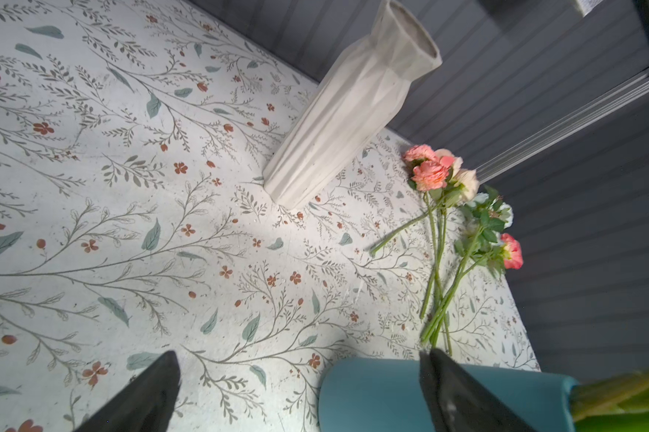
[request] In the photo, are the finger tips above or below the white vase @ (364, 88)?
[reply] Below
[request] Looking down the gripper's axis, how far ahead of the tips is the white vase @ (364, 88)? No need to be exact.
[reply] 19 centimeters
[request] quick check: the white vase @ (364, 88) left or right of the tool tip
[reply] Right
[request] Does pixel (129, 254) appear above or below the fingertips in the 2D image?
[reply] Above
